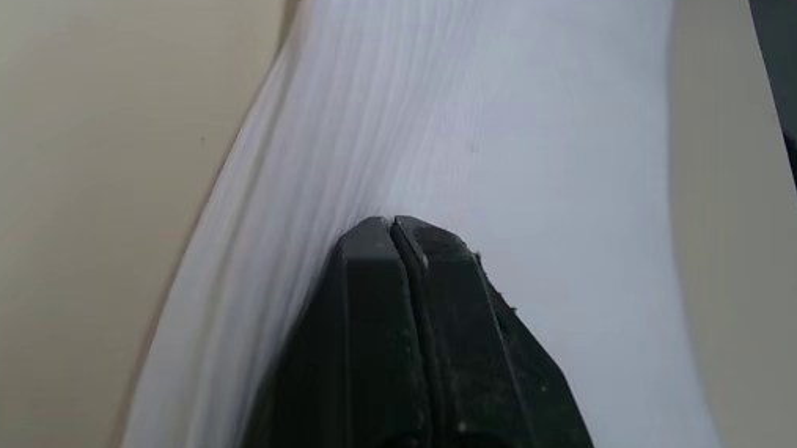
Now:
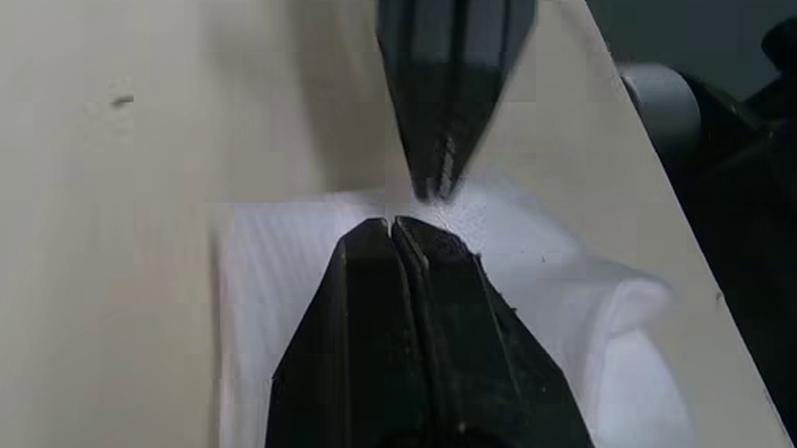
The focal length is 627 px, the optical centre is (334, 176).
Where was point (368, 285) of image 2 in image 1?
on the gripper
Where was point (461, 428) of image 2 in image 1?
on the gripper
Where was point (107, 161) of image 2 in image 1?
out of view
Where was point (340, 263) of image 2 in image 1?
on the gripper
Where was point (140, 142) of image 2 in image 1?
out of view
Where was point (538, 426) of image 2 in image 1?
on the gripper
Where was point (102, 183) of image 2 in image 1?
out of view
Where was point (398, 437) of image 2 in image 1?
on the gripper
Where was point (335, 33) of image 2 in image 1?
out of view
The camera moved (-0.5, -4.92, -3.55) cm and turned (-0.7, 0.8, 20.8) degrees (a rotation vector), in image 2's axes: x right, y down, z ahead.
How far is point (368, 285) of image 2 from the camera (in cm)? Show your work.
Same point in image 1: it moves with the camera, so can't triangulate
Depth ≈ 7.1 cm
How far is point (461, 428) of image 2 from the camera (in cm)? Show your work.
Same point in image 1: it moves with the camera, so can't triangulate
Depth ≈ 5.6 cm
